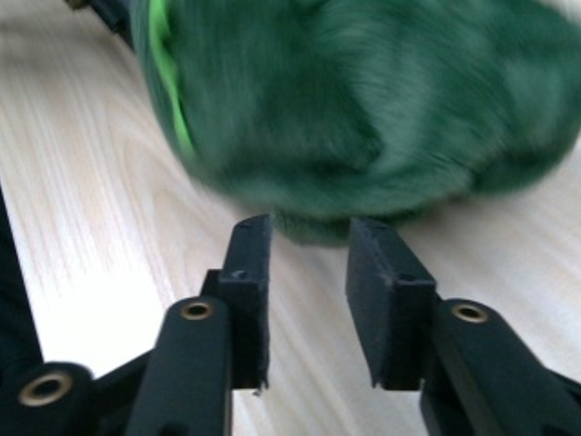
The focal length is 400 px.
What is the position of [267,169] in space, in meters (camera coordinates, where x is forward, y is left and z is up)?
(0.139, 0.008, 0.017)

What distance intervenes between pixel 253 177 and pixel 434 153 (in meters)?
0.06

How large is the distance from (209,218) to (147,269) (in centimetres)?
3.5

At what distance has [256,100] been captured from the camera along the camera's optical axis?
127 mm

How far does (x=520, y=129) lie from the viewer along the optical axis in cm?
14.0

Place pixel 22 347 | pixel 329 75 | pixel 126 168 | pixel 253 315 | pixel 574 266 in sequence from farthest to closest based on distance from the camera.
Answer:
pixel 22 347
pixel 126 168
pixel 574 266
pixel 329 75
pixel 253 315

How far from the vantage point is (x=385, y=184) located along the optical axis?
13.7cm

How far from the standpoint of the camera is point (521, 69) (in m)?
0.14

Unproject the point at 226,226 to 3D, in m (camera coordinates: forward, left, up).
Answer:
(0.175, 0.029, -0.004)

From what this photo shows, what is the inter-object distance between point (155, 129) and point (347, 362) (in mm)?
155

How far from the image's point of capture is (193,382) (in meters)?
0.06

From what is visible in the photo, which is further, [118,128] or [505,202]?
[118,128]

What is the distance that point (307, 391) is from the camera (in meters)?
0.14

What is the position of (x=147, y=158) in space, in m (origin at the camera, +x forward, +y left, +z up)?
(0.201, 0.074, 0.031)

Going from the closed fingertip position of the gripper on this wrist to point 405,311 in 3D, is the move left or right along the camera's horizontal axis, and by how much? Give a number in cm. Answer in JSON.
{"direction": "right", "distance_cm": 1.9}

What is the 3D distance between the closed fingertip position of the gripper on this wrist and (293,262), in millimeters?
53

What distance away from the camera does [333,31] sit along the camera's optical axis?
132 mm

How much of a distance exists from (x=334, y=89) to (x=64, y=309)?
13.8 centimetres

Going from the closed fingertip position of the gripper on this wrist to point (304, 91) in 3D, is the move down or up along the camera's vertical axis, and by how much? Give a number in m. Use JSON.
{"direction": "up", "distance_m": 0.047}

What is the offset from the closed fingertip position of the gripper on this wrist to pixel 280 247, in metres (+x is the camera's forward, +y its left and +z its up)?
(0.056, 0.007, -0.006)

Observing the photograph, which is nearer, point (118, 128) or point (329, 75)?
point (329, 75)

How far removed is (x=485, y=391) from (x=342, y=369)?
9.0 centimetres

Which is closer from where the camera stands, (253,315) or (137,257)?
(253,315)

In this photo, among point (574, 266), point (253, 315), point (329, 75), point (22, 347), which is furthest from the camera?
point (22, 347)

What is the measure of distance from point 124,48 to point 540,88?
0.24 meters

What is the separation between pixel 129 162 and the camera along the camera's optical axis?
201mm

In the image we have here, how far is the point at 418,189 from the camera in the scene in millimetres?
137
